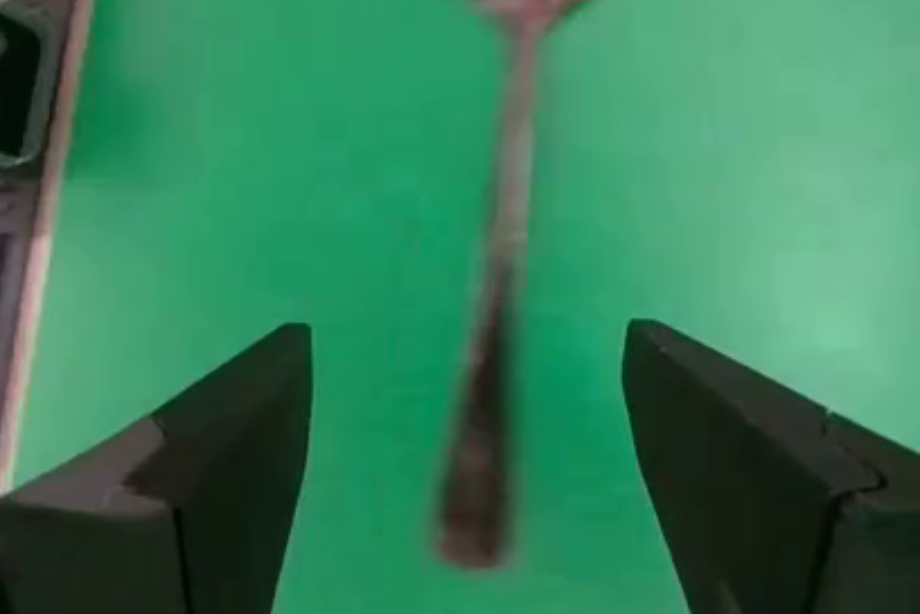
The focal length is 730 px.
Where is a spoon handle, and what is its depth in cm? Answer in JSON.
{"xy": [476, 479], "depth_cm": 17.9}
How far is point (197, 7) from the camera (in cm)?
21.4
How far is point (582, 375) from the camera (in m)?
0.18
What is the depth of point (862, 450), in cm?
6.7
